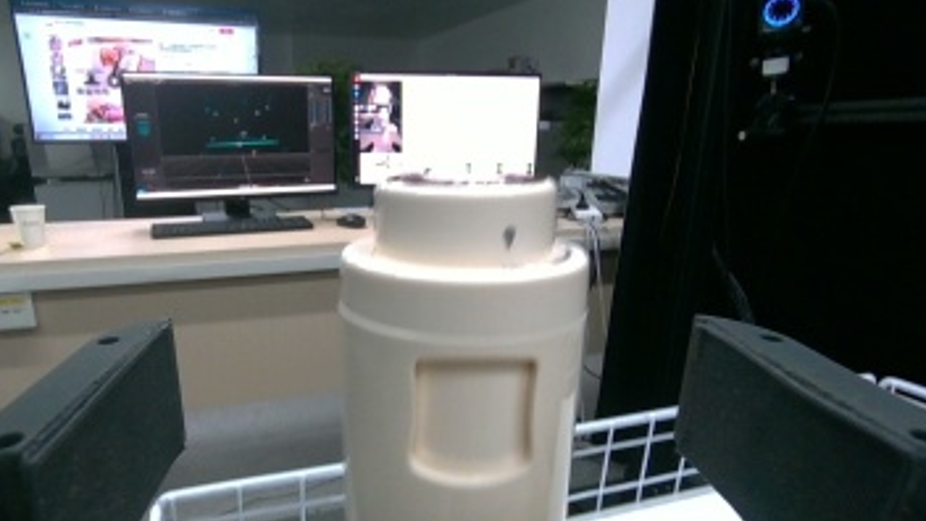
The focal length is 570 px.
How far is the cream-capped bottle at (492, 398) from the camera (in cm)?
9.7
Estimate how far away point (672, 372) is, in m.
1.358
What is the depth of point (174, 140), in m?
1.581
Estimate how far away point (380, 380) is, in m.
0.093
